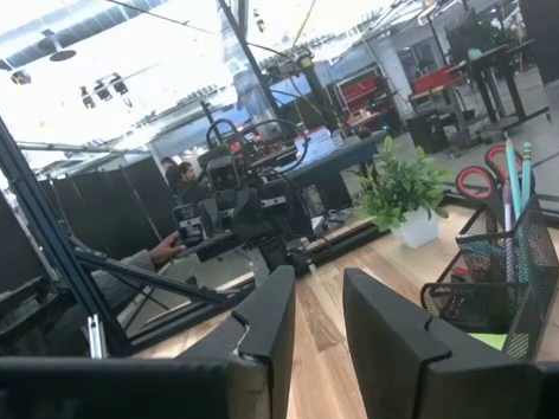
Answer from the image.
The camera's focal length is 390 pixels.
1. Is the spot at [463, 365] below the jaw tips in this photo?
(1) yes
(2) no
(1)
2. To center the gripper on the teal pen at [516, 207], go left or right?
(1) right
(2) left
(1)
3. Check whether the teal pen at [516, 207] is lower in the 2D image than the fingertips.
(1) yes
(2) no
(2)
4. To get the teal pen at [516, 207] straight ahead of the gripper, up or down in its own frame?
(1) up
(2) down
(2)
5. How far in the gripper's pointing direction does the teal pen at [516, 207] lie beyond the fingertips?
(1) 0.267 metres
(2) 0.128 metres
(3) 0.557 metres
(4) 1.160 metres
(1)
